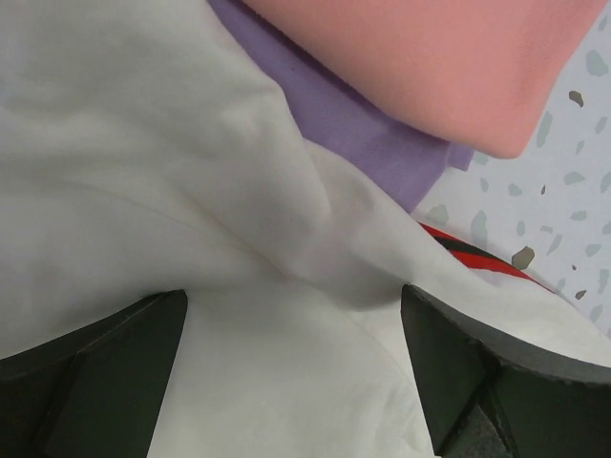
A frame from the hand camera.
which closer to hand, the cloth near column 159, row 171 or the fabric near column 461, row 71 - The cloth.
